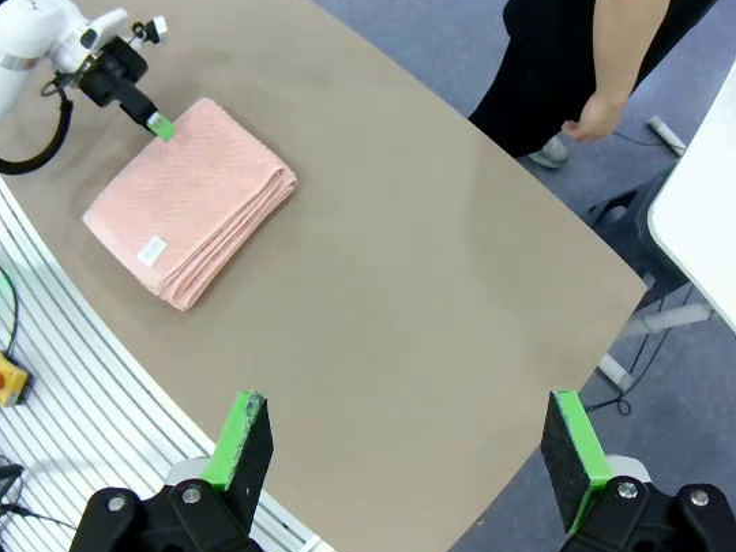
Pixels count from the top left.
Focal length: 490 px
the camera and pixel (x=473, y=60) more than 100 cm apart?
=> Yes.
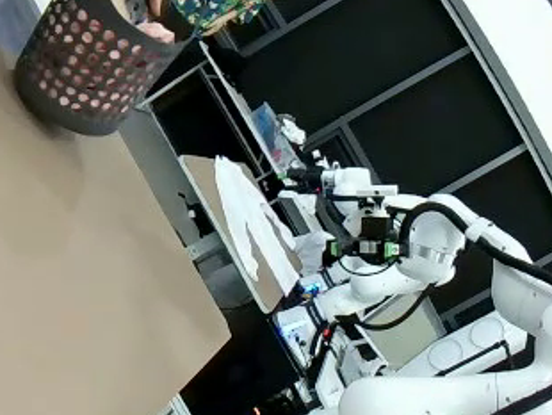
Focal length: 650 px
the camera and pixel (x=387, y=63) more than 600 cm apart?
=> No.
